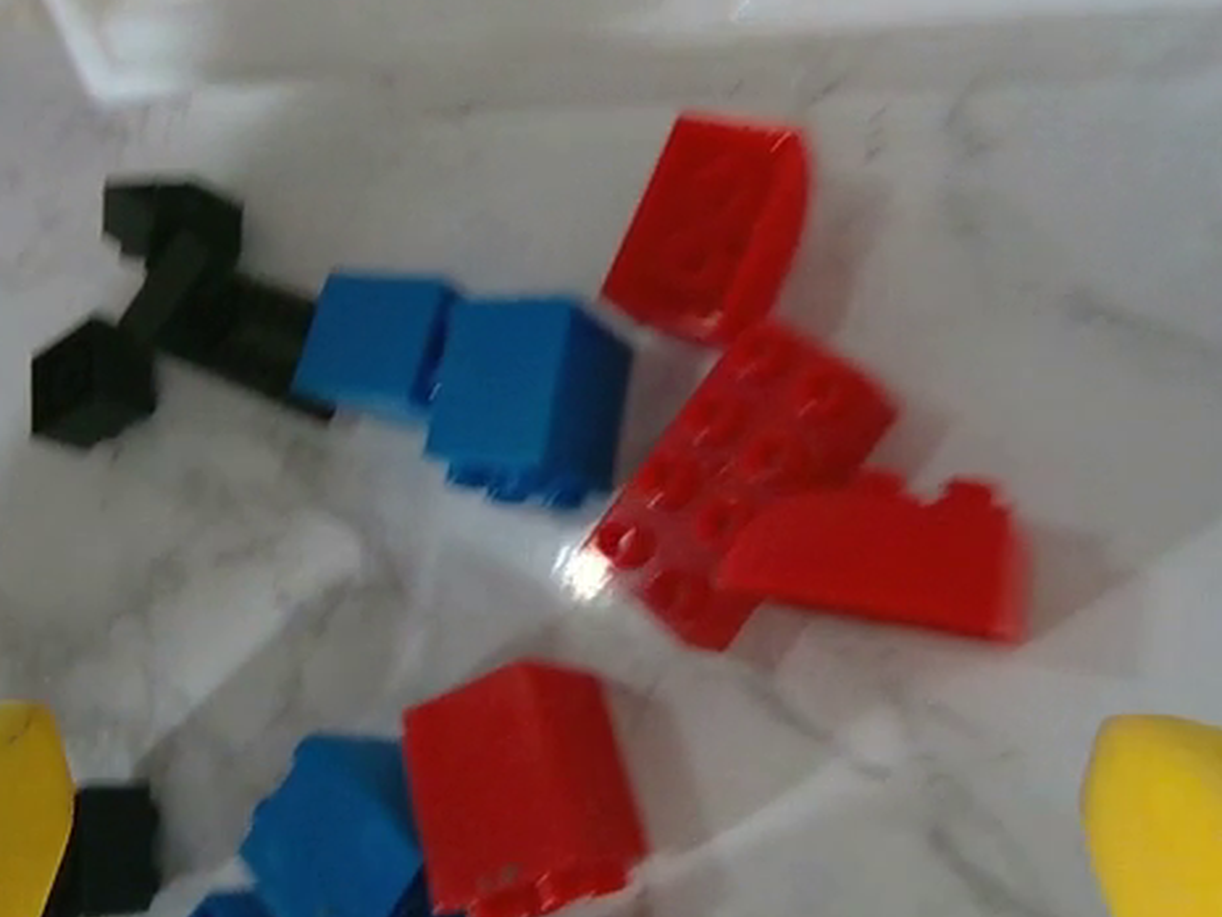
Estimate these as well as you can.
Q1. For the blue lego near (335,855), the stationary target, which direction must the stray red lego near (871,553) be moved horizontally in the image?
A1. left

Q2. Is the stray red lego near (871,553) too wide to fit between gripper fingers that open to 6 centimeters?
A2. no

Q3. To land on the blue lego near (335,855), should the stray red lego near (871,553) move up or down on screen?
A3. down

